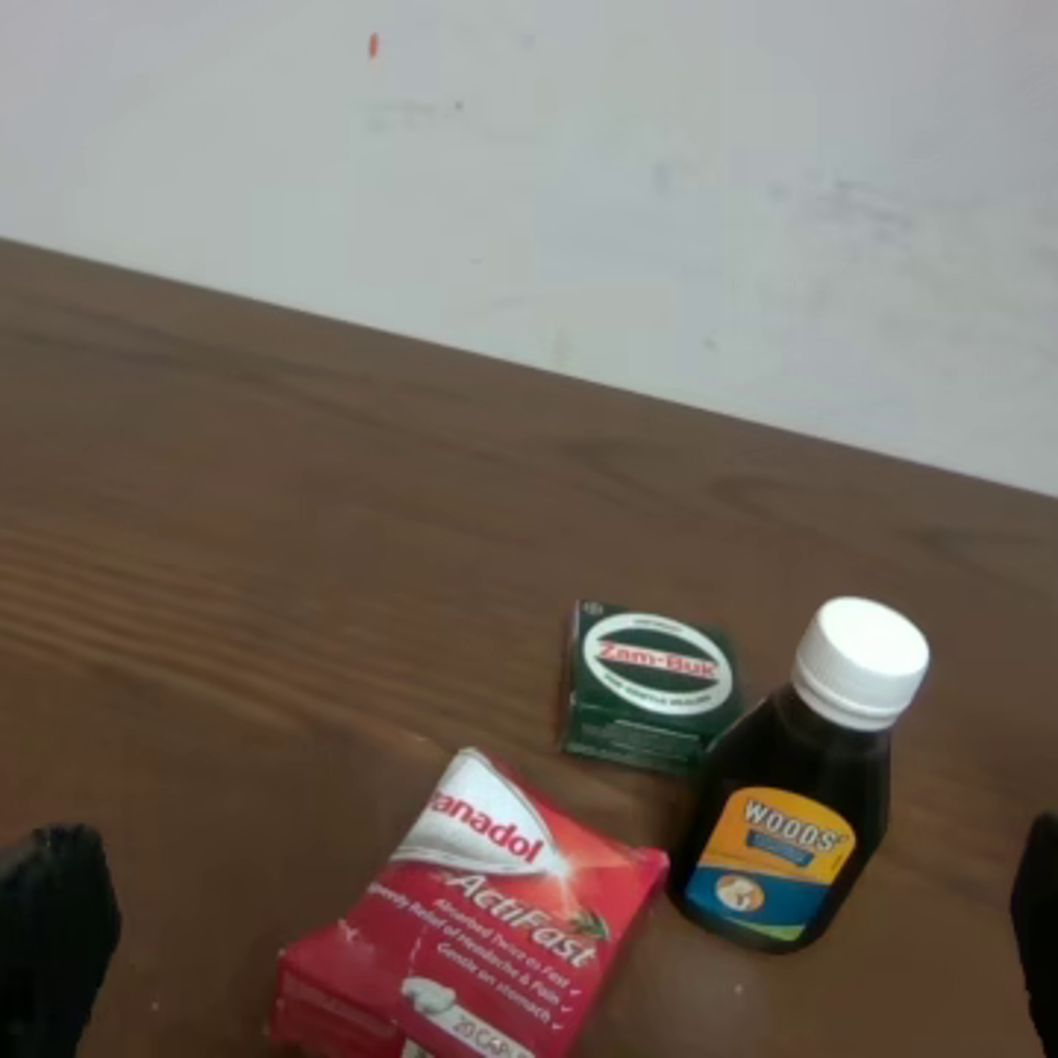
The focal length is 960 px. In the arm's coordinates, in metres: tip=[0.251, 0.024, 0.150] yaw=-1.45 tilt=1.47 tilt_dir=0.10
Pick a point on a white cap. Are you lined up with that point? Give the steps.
White cap: pixel (859, 674)
Spot straight below the gripper: below the picture
Error right in the picture ≈ 0.091 m
Error up in the picture ≈ 0.114 m
Picture right, in the arm's axes = (cos(yaw), sin(yaw)) = (cos(-1.45), sin(-1.45)) = (0.121, -0.993)
Picture up, in the arm's axes = (-sin(yaw), cos(yaw)) = (0.993, 0.121)
Move = error right × picture right + error up × picture up = 0.091 × (0.121, -0.993) + 0.114 × (0.993, 0.121) = (0.124, -0.077) m
Goal = tip + move = (0.251, 0.024) + (0.124, -0.077) = (0.375, -0.053) m
Distance to move = √(0.124² + (-0.077)²) = 0.146 m
Lined up (within 0.02 m)? 0.146 ≥ 0.02, so no
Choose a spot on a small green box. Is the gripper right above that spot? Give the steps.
Small green box: pixel (656, 695)
Spot straight below the gripper: below the picture
Error right in the picture ≈ 0.073 m
Error up in the picture ≈ 0.191 m
Picture right, in the arm's axes = (cos(yaw), sin(yaw)) = (cos(-1.45), sin(-1.45)) = (0.121, -0.993)
Picture up, in the arm's axes = (-sin(yaw), cos(yaw)) = (0.993, 0.121)
Move = error right × picture right + error up × picture up = 0.073 × (0.121, -0.993) + 0.191 × (0.993, 0.121) = (0.198, -0.049) m
Goal = tip + move = (0.251, 0.024) + (0.198, -0.049) = (0.449, -0.025) m
Distance to move = √(0.198² + (-0.049)²) = 0.204 m
Lined up (within 0.02 m)? 0.204 ≥ 0.02, so no
